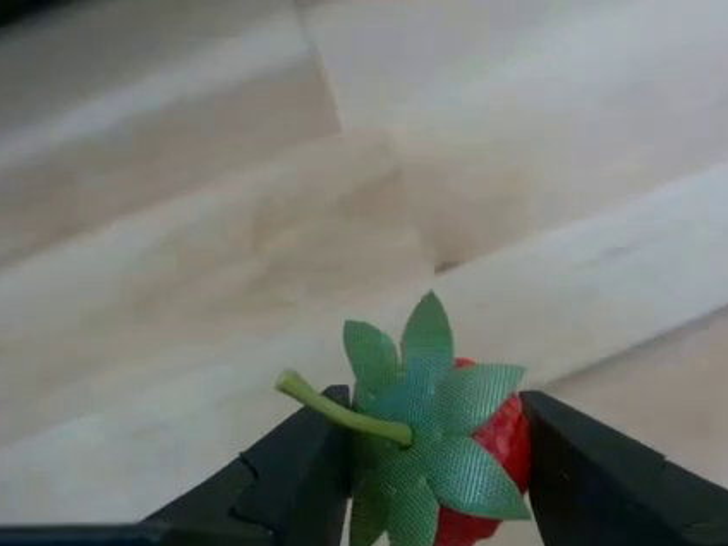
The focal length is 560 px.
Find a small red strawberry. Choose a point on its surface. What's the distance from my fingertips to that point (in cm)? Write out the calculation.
Where the fingertips would meet: pixel (435, 411), depth ≈ 11.0 cm
Small red strawberry: pixel (442, 462), depth ≈ 9.1 cm
Ahead = object depth − fingertip depth = 9.1 − 11.0 = -1.9 cm
Right of the fingertips ≈ -0.1 cm
Down from the fingertips ≈ 0.5 cm
Straight-line distance = √(ahead² + right² + down²) = √((-1.9)² + (-0.1)² + 0.5²) = 2.0 cm
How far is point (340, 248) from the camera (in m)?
0.15
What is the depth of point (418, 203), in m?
0.15
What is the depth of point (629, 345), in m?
0.16
